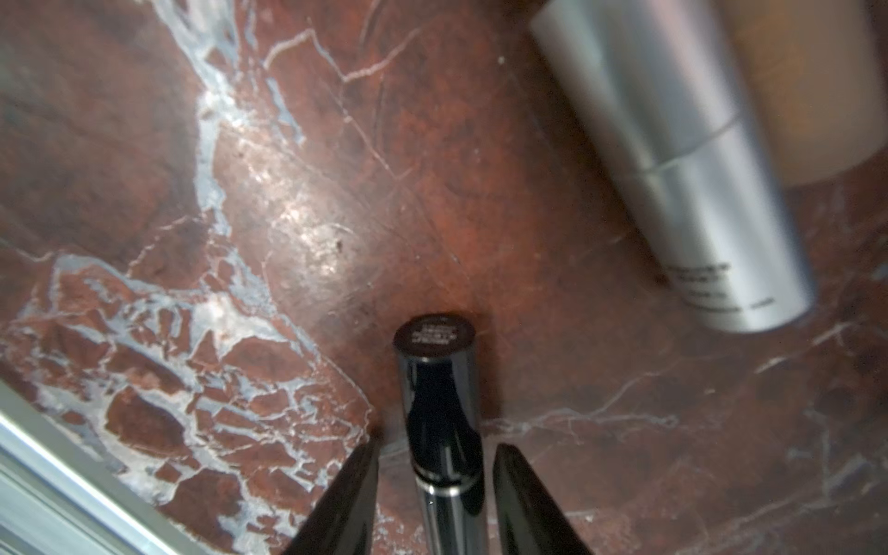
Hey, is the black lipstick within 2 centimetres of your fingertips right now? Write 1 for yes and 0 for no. 0
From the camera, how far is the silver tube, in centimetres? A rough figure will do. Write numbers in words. six centimetres
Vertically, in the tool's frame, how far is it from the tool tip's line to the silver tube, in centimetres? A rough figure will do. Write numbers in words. up by eight centimetres
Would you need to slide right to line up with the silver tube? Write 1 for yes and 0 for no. 1
